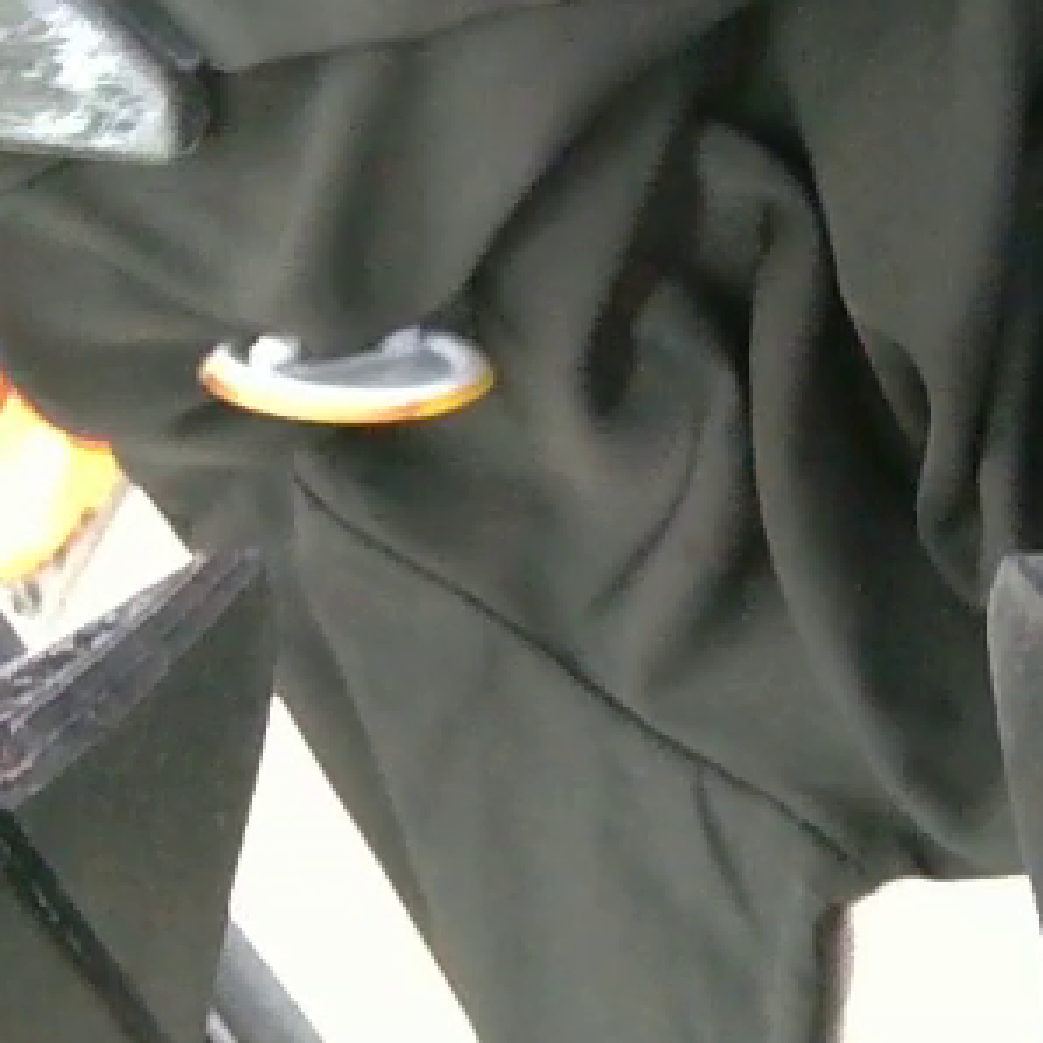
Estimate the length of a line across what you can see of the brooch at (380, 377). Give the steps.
True span ≈ 4.3 cm
Edges: (205, 389), (491, 371)
Span in pixels = √((491 - 205)² + (389 - 371)²) = 287 px
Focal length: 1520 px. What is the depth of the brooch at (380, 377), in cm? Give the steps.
Depth = focal length · true span / span in pixels = 1520 · 4.3 / 287 = 22.8 cm
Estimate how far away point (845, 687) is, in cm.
25.6
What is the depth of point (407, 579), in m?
0.345
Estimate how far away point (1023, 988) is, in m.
0.279
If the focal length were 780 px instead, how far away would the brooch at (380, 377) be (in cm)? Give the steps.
Depth = focal length · true span / span in pixels = 780 · 4.3 / 287 = 11.7 cm
